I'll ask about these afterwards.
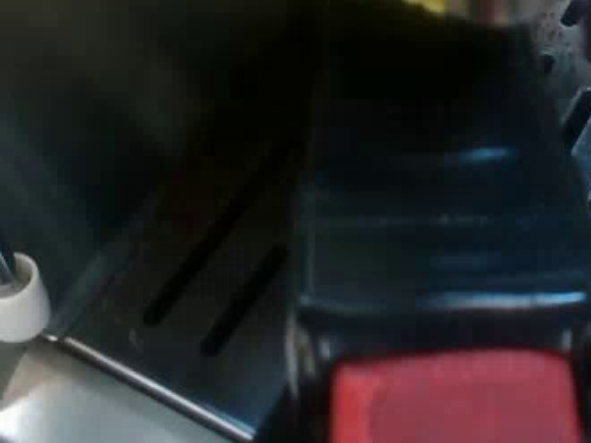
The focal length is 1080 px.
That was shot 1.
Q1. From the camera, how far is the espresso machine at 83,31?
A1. The distance from the camera to the espresso machine at 83,31 is 21.9 cm.

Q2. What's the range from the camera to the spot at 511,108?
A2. In camera coordinates, the spot at 511,108 has a depth of 10.5 cm.

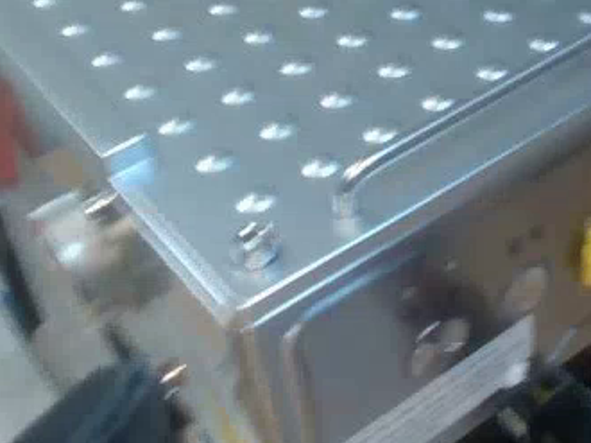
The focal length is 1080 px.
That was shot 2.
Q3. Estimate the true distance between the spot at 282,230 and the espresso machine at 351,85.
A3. Measured point to point, the spot at 282,230 and the espresso machine at 351,85 are 5.1 cm apart.

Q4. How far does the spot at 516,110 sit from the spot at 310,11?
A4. The distance of the spot at 310,11 from the spot at 516,110 is about 7.0 cm.

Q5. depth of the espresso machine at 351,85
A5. The image puts the espresso machine at 351,85 at a depth of 27.2 cm.

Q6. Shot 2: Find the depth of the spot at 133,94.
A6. The distance between the camera and the spot at 133,94 comes out to 28.0 cm.

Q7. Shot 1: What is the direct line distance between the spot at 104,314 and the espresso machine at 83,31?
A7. The spot at 104,314 and the espresso machine at 83,31 are 7.0 cm apart.

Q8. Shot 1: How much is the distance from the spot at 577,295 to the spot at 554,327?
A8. The distance separating the spot at 577,295 and the spot at 554,327 is roughly 0.4 cm.

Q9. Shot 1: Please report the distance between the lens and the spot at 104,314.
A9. The z-distance from the camera to the spot at 104,314 is 25.7 cm.

